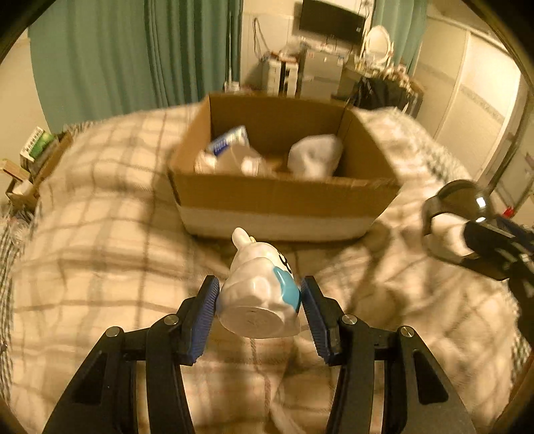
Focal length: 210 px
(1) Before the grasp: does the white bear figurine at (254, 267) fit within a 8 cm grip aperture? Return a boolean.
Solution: True
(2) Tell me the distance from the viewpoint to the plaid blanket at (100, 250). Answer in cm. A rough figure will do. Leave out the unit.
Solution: 15
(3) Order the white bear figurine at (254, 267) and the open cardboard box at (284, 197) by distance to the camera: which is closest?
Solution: white bear figurine
